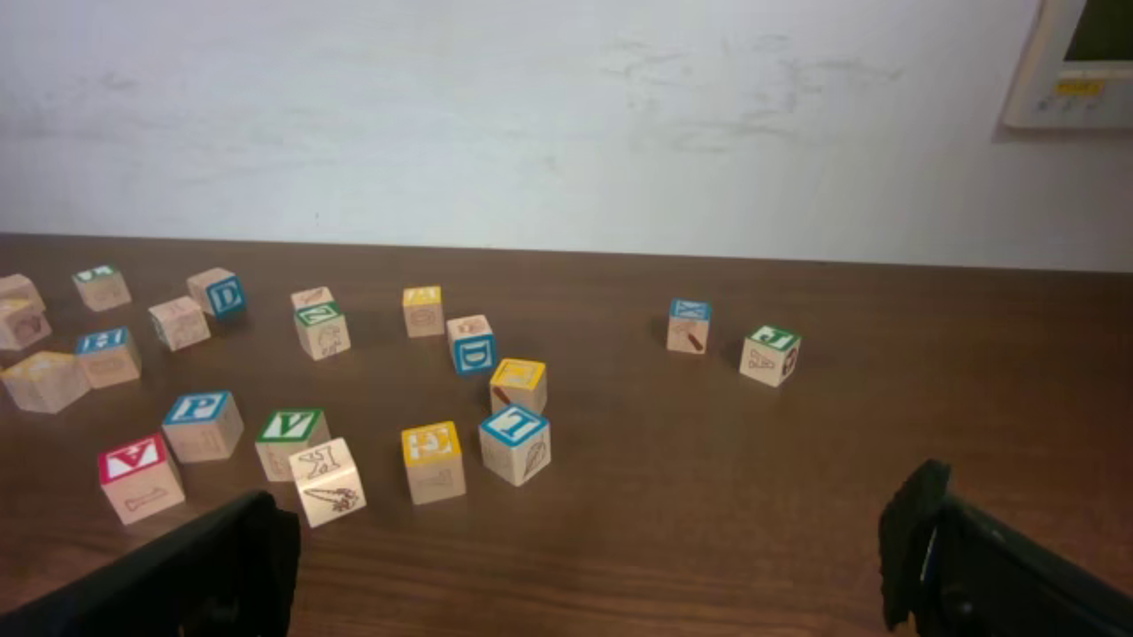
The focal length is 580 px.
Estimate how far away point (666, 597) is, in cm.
27.3
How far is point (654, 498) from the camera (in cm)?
32.9
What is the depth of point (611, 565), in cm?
28.9
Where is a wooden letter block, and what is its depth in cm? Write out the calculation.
Location: (431, 445)
Opposite edges: (427, 425), (440, 498)
Size in the image = √((440 − 427)² + (498 − 425)²) = 74 px
Actual size ≈ 4.2 cm
Distance from the camera = focal length × actual size / size in the image = 580 × 4.2 / 74 = 32.9 cm
